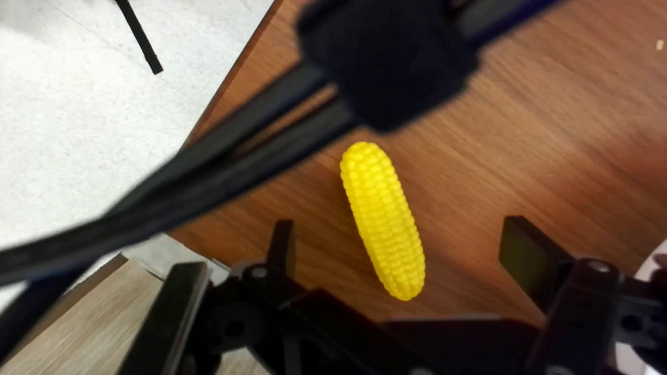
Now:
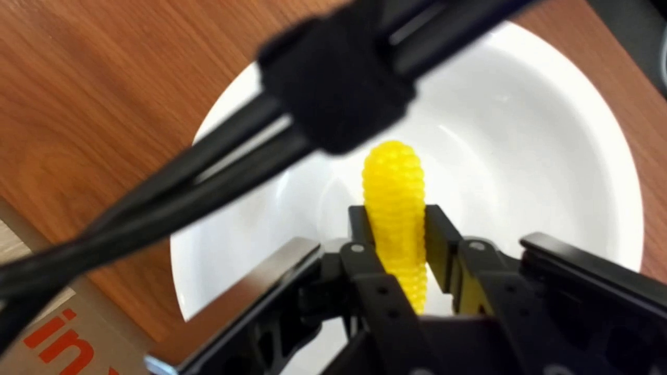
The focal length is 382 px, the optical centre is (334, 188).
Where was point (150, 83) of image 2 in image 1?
[459, 248]
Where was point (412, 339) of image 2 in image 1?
on the gripper
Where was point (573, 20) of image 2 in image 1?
out of view
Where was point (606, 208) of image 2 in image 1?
out of view
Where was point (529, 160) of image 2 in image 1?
out of view
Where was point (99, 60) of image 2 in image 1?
hidden
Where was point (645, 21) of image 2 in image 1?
out of view
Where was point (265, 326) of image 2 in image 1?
on the gripper
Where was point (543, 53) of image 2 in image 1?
out of view
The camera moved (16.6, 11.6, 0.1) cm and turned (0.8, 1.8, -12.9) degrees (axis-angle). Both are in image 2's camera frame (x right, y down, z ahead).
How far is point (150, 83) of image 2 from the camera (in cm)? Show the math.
Match in image 1: (459, 248)
Lens distortion: small
Without the rotation = (459, 248) rotated by (-0.8, -1.8, 12.9) degrees = (429, 278)
Disparity in x = 429 − 150 = 279 px
Pixels from centre = 429 − 334 = 95 px
Depth = (focal length × move right − pixels from centre × move ahead) / disparity = (382 × 16.6 − 95 × 0.1) / 279 = (6341.2 − 9.5) / 279 = 6331.7 / 279 = 22.7 cm
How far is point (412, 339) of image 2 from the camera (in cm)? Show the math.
Match in image 1: it moves with the camera, so can't triangulate
Depth by eye ≈ 7.9 cm
